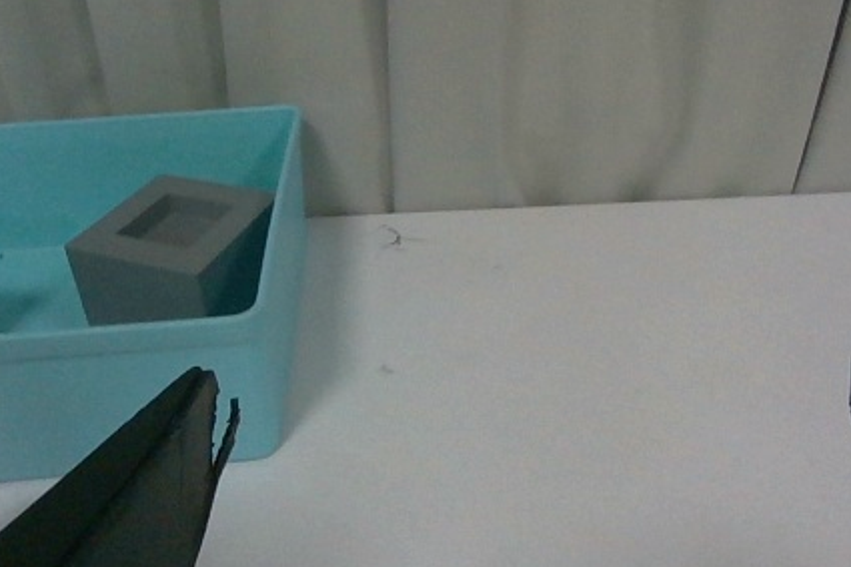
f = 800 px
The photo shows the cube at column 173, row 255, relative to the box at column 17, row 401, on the right.
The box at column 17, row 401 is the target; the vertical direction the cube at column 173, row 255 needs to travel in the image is down.
